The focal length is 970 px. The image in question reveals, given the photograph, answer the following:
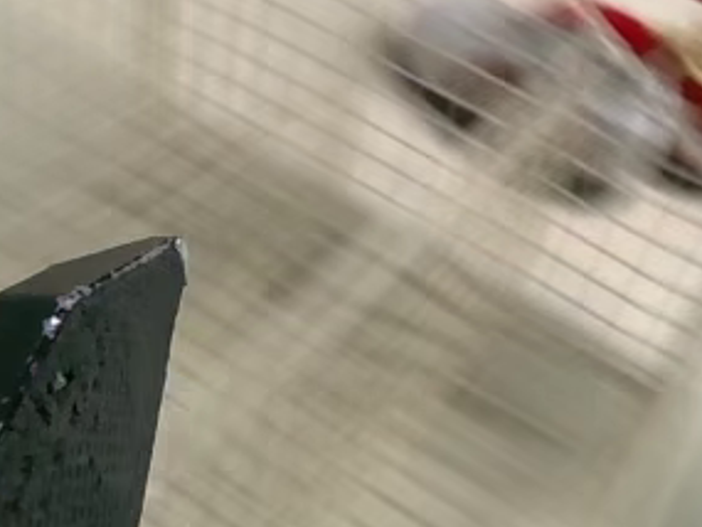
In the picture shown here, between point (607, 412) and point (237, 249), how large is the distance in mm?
152

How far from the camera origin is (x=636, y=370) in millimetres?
370

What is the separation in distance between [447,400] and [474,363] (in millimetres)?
20

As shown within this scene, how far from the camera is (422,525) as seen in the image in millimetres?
308

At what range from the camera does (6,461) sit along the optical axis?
0.214ft

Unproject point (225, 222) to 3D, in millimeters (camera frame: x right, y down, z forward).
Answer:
(-49, -16, 390)

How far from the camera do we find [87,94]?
0.43 meters

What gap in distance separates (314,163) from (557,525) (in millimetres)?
188

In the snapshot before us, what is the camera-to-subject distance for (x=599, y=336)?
14.94 inches

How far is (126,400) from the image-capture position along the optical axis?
0.09 meters

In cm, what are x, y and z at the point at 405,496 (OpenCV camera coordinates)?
(1.8, 7.4, 31.4)

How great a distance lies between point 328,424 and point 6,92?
0.21 metres

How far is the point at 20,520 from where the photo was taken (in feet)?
0.22

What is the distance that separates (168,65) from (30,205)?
0.357 ft

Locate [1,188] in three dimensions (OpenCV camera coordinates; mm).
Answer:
(-134, -29, 382)

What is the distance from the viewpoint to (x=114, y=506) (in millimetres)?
83

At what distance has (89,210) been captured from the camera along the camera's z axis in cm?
38.3
